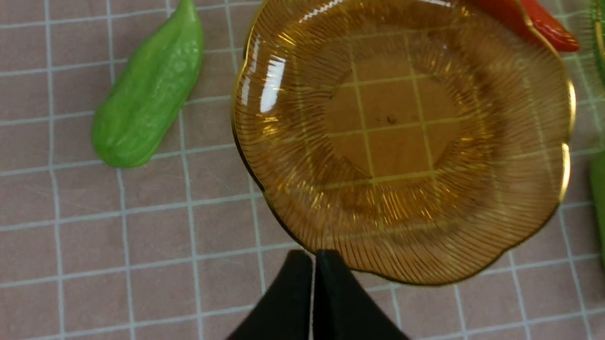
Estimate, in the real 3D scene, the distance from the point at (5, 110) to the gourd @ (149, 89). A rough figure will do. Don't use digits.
one hundred thirteen millimetres

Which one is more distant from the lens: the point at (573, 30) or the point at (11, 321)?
the point at (573, 30)

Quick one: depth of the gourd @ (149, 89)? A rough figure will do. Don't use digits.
two hundred ninety millimetres

